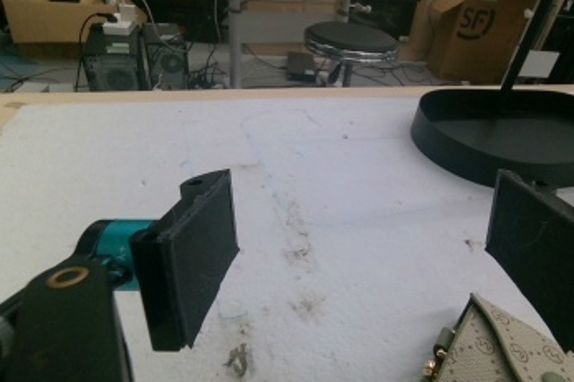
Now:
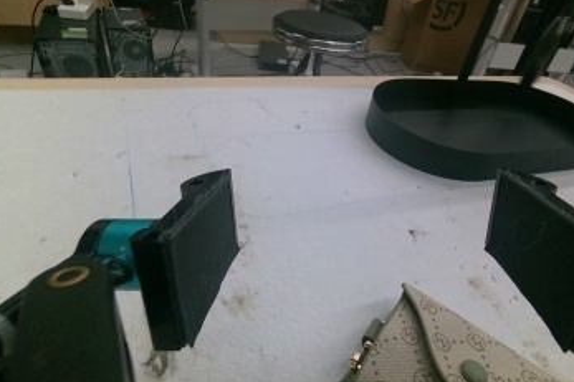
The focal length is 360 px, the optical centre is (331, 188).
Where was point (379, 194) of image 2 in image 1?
[432, 204]
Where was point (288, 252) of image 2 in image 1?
[349, 260]
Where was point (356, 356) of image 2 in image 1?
[431, 364]
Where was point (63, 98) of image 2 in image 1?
[126, 110]
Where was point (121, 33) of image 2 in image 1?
[159, 48]
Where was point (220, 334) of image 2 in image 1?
[293, 339]
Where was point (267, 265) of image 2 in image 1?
[330, 272]
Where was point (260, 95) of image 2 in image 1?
[306, 106]
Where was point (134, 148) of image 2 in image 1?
[195, 157]
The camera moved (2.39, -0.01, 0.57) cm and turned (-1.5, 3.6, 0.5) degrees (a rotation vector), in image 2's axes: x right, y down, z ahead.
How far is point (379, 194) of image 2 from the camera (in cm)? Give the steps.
Same point in image 1: (432, 204)
Lens distortion: small
Corrected for the turn = (432, 204) rotated by (1.5, -3.6, -0.5) degrees = (408, 194)
Disparity in x = 408 − 379 = 29 px
Pixels from centre = 408 − 331 = 77 px
Depth = (focal length × move right − pixels from centre × move ahead) / disparity = (360 × 2.39 − 77 × 0.57) / 29 = (860.4 − 43.89) / 29 = 816.51 / 29 = 28.2 cm
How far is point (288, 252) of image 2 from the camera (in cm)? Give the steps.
Same point in image 1: (349, 260)
Lens distortion: small
Corrected for the turn = (349, 260) rotated by (1.5, -3.6, -0.5) degrees = (327, 250)
Disparity in x = 327 − 288 = 39 px
Pixels from centre = 327 − 331 = -4 px
Depth = (focal length × move right − pixels from centre × move ahead) / disparity = (360 × 2.39 − (-4) × 0.57) / 39 = (860.4 − (-2.28)) / 39 = 862.68 / 39 = 22.1 cm
